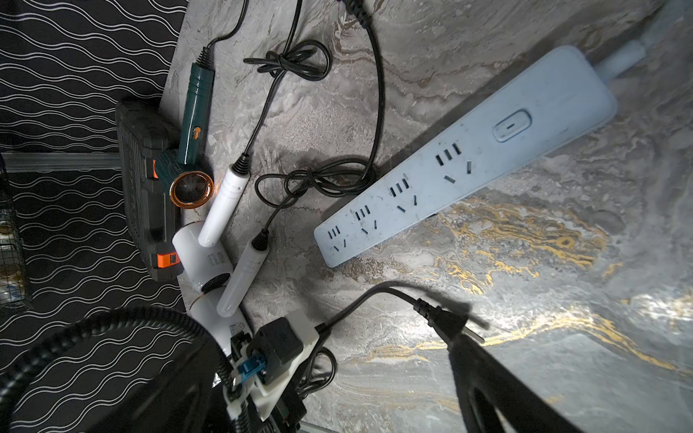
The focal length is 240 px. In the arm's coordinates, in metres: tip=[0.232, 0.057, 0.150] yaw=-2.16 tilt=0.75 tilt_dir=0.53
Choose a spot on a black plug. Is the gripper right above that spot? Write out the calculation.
Black plug: at (446, 322)
Spot straight below the gripper: (447, 255)
Error right in the picture ≈ 0.006 m
Error up in the picture ≈ -0.049 m
Picture right, in the arm's axes = (cos(yaw), sin(yaw)) = (cos(-2.16), sin(-2.16)) = (-0.556, -0.831)
Picture up, in the arm's axes = (-sin(yaw), cos(yaw)) = (0.831, -0.556)
Move = error right · picture right + error up · picture up = 0.006 · (-0.556, -0.831) + (-0.049) · (0.831, -0.556) = (-0.044, 0.022) m
Target = tip + move = (0.232, 0.057) + (-0.044, 0.022) = (0.188, 0.079) m
Distance to move = √((-0.044)² + 0.022²) = 0.049 m
Lined up (within 0.02 m)? 0.049 ≥ 0.02, so no
